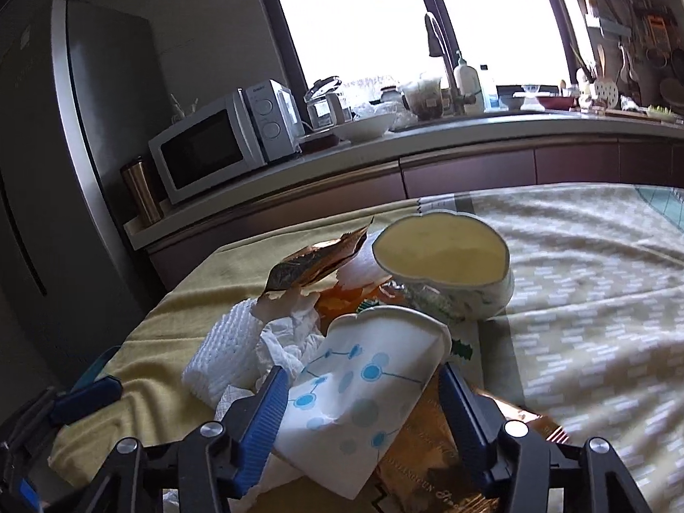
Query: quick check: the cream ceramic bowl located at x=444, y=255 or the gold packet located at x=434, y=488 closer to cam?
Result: the gold packet
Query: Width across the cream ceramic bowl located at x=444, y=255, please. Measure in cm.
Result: 8.1 cm
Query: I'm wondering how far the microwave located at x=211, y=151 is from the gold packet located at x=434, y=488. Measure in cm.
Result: 92.4 cm
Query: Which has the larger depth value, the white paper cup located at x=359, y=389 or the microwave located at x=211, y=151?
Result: the microwave
